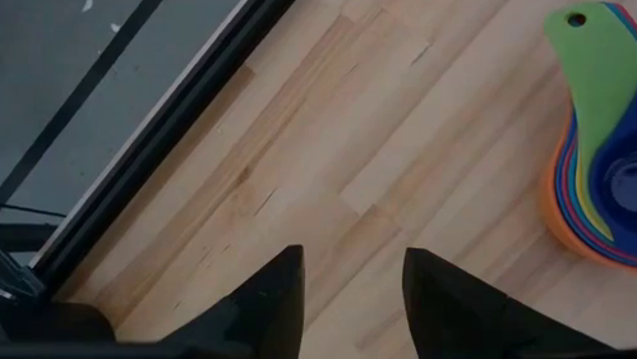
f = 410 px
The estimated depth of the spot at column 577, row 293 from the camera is 0.245 m.
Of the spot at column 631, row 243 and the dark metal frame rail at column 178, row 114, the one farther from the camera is the dark metal frame rail at column 178, row 114.
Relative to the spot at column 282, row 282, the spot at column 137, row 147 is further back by 0.247 m.
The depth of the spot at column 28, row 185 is 1.482 m.
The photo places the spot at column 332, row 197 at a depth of 0.297 m.
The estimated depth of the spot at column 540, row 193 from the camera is 0.258 m.
